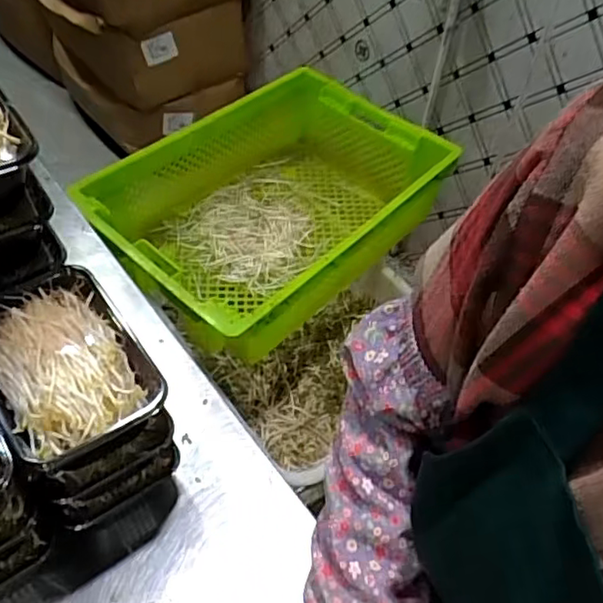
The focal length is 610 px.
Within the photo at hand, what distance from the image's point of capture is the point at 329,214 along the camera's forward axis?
4.205 feet

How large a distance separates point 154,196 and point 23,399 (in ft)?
2.557

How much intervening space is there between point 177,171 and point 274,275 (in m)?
0.294

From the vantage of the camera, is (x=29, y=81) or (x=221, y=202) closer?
(x=221, y=202)

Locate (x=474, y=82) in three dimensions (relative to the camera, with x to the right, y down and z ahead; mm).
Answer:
(429, -544, 1517)

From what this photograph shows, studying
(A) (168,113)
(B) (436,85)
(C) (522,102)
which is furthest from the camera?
(A) (168,113)

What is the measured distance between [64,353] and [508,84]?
1.283 meters

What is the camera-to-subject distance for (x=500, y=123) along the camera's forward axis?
59.72 inches

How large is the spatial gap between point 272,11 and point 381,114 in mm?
963

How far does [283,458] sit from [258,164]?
64.3 cm

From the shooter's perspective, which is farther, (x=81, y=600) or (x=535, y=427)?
(x=81, y=600)

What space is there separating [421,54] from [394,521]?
1440 millimetres

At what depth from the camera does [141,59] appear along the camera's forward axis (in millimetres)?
1915

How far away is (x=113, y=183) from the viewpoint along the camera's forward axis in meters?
1.077

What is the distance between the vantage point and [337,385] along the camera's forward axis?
1.153m

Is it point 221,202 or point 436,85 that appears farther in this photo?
point 436,85

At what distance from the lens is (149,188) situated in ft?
3.819

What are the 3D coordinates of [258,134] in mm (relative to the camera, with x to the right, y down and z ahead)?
(-94, -358, 1314)

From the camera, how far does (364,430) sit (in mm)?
459

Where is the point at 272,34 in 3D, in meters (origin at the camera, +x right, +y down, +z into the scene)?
(-0.098, -0.907, 2.071)

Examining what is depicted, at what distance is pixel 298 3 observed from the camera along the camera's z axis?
6.164ft

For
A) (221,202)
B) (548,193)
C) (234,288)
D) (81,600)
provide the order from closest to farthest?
(548,193)
(81,600)
(234,288)
(221,202)

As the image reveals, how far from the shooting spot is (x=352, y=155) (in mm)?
1359
